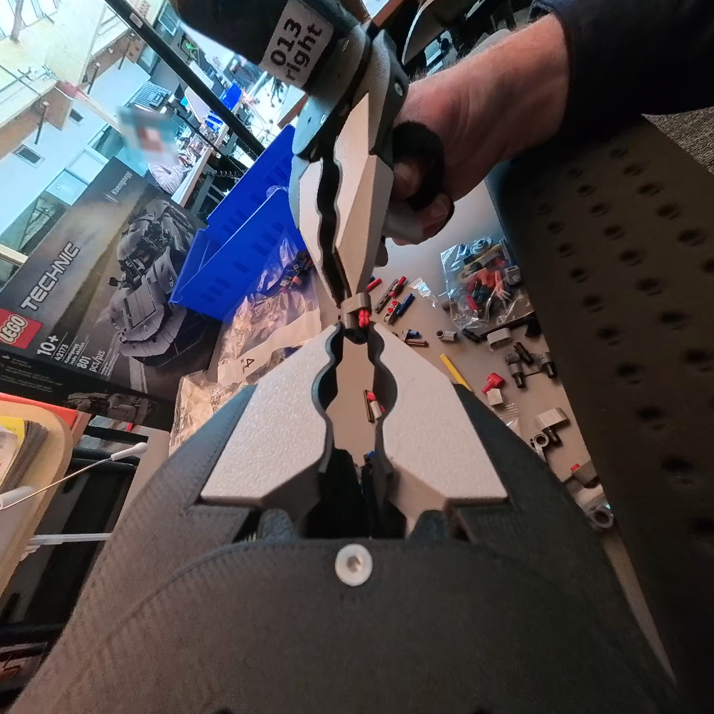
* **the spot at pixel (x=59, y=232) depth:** 0.424 meters
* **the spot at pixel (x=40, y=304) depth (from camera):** 0.386 meters
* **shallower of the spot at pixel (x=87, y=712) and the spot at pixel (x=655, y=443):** the spot at pixel (x=87, y=712)
